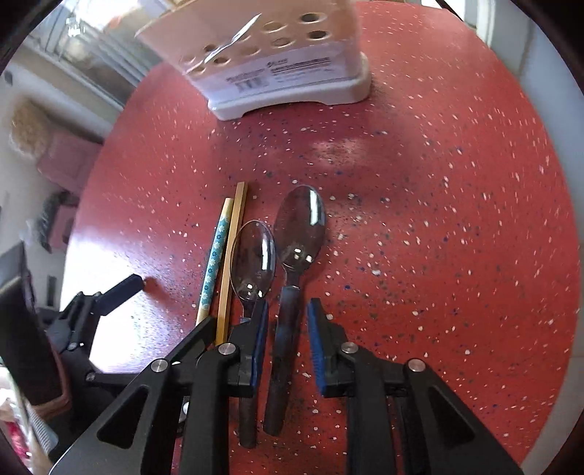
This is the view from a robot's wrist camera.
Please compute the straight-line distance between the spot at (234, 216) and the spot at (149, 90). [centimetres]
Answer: The distance is about 43.6 centimetres.
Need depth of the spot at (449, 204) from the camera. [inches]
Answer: I'd estimate 4.2 inches.
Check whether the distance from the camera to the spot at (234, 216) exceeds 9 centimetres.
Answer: yes
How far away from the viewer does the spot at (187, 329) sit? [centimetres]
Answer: 15.0 centimetres from the camera.
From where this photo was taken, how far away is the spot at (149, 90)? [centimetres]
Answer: I'd estimate 31.7 centimetres.
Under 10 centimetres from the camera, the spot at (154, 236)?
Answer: no
